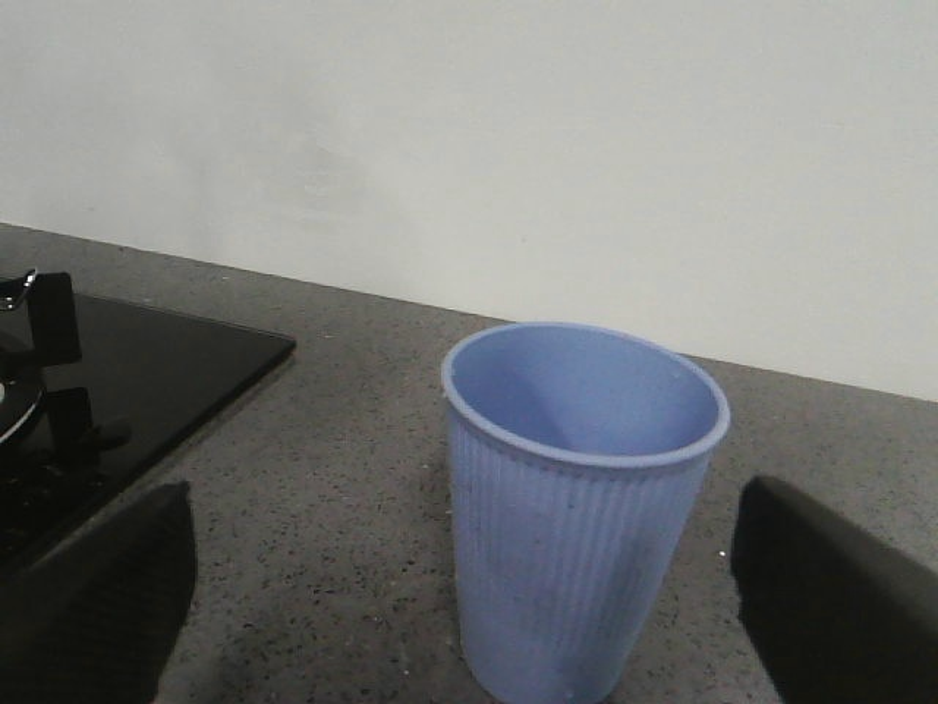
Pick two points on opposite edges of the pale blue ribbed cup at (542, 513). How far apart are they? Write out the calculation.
Real size ~ 6.5 cm
Endpoints: (453, 513), (688, 513)
Apparent size = 688 - 453 = 235 px
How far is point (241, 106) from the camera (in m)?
0.506
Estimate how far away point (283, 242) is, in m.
0.541
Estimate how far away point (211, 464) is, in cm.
33.7
